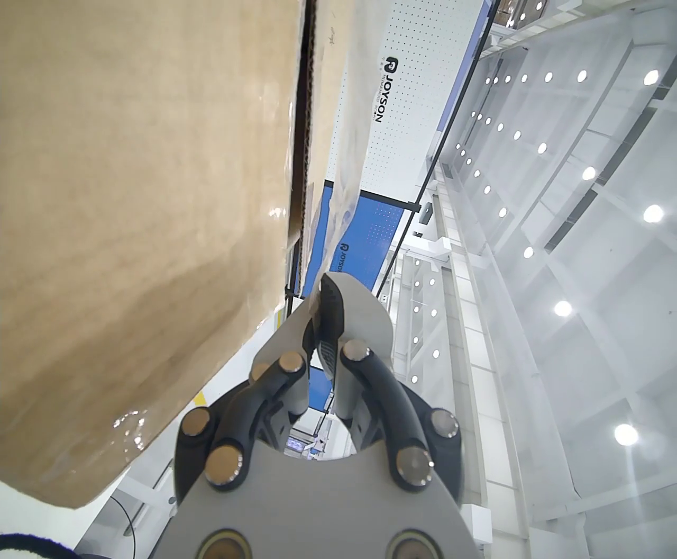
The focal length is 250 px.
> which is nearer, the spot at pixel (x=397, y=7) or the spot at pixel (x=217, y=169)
the spot at pixel (x=217, y=169)
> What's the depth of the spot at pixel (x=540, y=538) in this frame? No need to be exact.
2.90 m
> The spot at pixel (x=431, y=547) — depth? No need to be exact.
0.04 m
